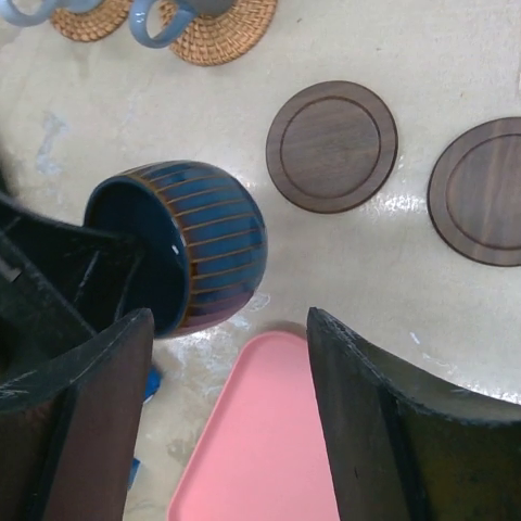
[request] The pink tray at 258,467 and the dark brown round wooden coaster at 333,135: which one is farther from the gripper's fingertips?
Options: the dark brown round wooden coaster | the pink tray
[reply] the pink tray
[request] Pretend the robot grabs the dark brown round wooden coaster at 333,135 and brings it to the woven coaster at 213,40. Does the gripper carry it left or right in the frame?
Options: left | right
[reply] left
[request] If you start at the woven coaster at 213,40 and move toward the dark brown round wooden coaster at 333,135 in the picture, do you go down or up?
Options: down | up
[reply] down
[request] After the gripper moves 110 millimeters in its pointing direction, are the fingertips short of the point level with the woven coaster at 213,40?
Options: No | Yes
[reply] Yes
